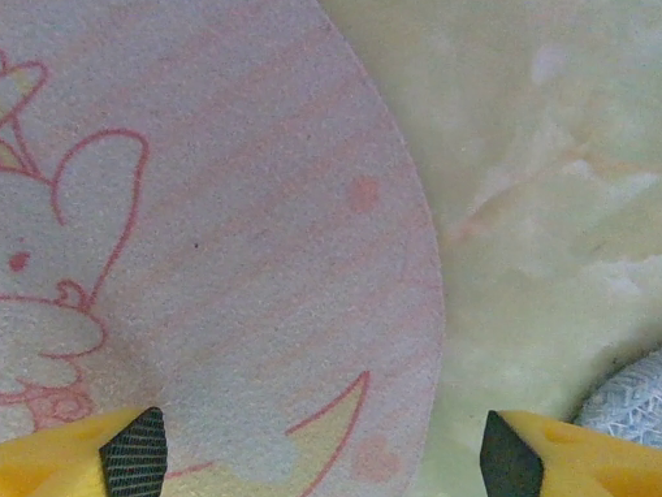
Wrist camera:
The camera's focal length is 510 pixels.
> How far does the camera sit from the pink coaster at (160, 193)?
It's about 8.3 centimeters away.
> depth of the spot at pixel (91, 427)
Close to 8.1 centimeters.
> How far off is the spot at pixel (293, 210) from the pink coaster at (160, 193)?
It comes to 2.2 centimeters.
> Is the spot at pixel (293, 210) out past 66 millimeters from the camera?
Yes.
